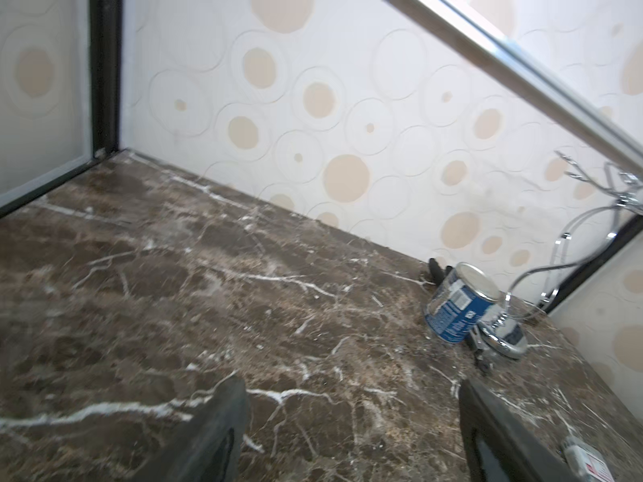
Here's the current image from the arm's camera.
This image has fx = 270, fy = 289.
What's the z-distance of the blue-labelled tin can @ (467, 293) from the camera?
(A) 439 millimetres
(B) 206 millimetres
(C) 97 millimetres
(A) 439 millimetres
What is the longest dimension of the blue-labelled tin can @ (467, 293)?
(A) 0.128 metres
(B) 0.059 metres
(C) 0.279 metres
(A) 0.128 metres
